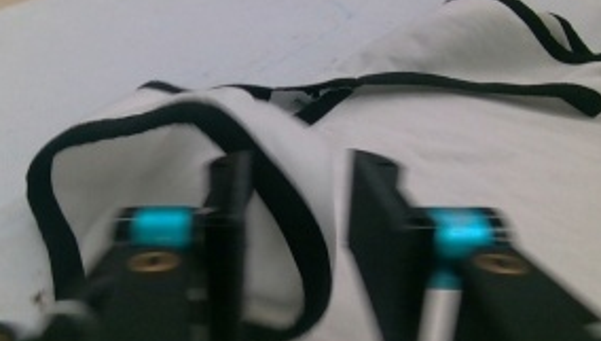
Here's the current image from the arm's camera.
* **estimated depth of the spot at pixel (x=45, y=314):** 5.4 inches
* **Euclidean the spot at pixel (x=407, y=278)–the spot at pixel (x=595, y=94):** 9.2 inches
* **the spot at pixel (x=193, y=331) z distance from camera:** 2.3 inches
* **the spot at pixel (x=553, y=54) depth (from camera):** 11.3 inches
